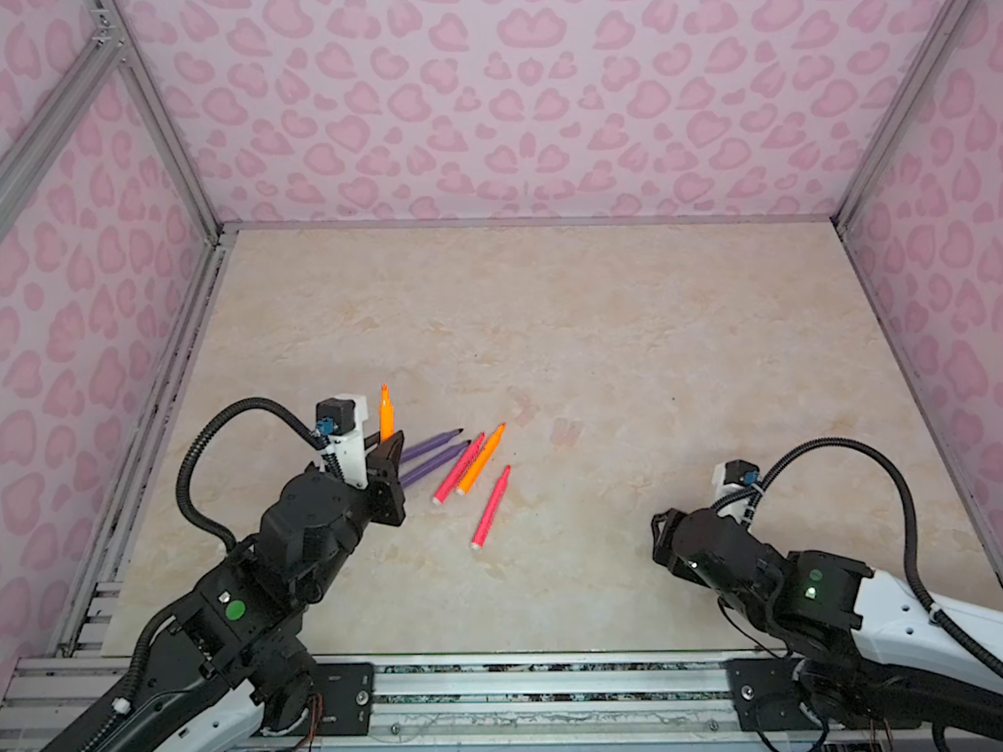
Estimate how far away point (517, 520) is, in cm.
88.5
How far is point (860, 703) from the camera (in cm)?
63.9
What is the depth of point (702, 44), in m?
0.998
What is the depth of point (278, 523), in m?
0.546
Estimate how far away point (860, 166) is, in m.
1.174
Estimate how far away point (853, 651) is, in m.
0.576
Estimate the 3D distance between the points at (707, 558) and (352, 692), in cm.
43.4
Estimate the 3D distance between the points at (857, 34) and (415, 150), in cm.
70.8
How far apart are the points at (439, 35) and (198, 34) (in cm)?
35.4
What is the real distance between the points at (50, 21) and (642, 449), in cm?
96.7
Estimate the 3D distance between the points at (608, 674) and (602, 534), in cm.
16.0
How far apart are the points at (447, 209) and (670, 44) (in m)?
0.481
